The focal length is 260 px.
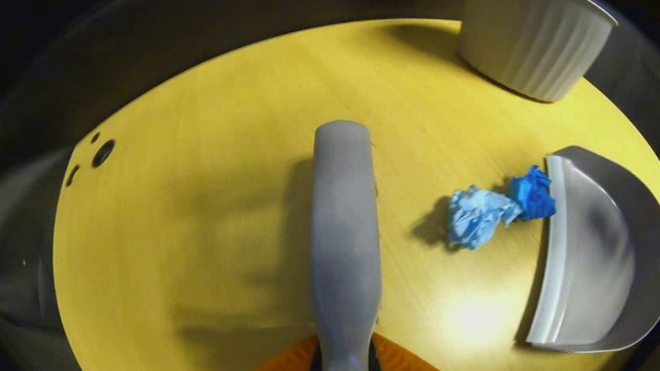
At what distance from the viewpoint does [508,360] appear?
105mm

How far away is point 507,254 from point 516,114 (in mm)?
208

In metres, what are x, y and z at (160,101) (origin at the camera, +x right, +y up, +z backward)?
(-0.261, 0.162, -0.307)

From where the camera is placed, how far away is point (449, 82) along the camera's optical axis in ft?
0.891

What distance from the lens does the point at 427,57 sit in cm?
30.8

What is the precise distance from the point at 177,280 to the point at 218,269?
1.66 inches

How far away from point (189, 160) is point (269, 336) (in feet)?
0.656

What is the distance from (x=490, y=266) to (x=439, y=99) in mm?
206

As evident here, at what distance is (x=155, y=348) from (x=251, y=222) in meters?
0.157

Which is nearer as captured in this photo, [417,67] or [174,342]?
[174,342]

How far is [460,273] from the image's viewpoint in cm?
15.0

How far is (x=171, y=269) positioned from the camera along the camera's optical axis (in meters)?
0.169

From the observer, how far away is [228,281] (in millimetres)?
163

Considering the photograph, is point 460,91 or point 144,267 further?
point 460,91

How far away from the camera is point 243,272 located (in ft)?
0.544

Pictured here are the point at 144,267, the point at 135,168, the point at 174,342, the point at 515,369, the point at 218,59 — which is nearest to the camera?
the point at 515,369

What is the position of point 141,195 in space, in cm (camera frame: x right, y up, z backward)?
(-19.9, -0.1, -21.3)

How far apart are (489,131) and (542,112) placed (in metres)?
0.141

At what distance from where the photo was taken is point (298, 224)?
183mm

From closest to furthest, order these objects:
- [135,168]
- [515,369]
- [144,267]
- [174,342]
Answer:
[515,369], [174,342], [144,267], [135,168]

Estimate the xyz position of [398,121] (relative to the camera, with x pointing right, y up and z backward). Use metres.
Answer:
(0.065, 0.073, -0.232)

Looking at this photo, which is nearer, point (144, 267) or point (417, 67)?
point (144, 267)

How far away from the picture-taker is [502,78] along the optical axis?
0.260 m
